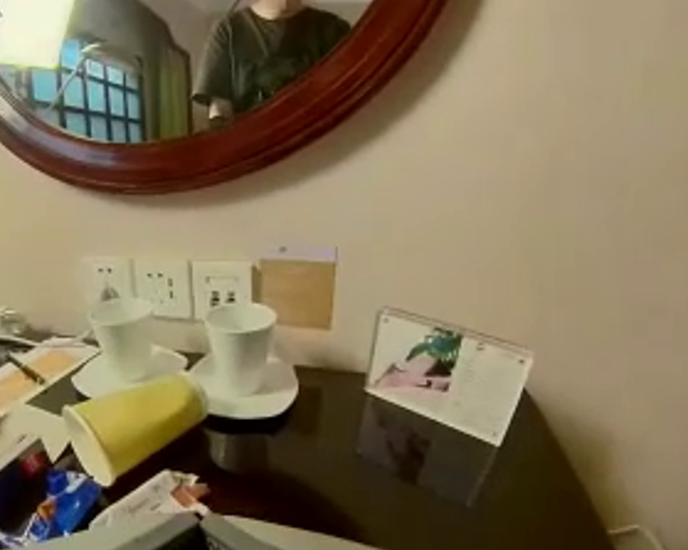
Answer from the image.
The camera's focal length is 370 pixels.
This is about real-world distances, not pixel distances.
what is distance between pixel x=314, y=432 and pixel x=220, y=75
17.2 inches

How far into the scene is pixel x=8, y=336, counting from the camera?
17.3 inches

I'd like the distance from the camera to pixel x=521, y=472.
14.5 inches

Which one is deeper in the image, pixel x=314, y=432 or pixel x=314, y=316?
pixel x=314, y=316

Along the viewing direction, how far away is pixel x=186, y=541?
3.1 inches

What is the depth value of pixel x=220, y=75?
16.6 inches

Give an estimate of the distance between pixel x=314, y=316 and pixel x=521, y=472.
12.2 inches

